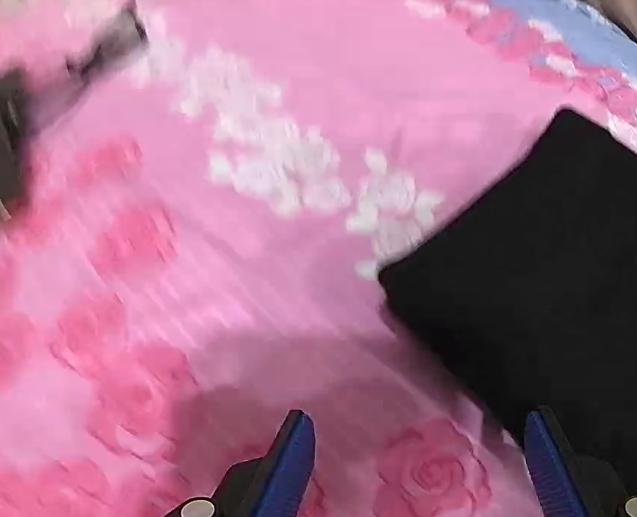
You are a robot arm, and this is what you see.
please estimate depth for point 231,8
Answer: About 12.8 in from the camera.
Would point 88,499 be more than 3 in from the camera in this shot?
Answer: yes
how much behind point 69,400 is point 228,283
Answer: Depth difference is 1.3 in.
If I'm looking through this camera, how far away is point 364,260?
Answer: Depth: 7.1 in.
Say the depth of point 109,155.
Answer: Somewhere near 8.3 in.
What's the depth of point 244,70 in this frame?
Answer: Approximately 10.3 in.
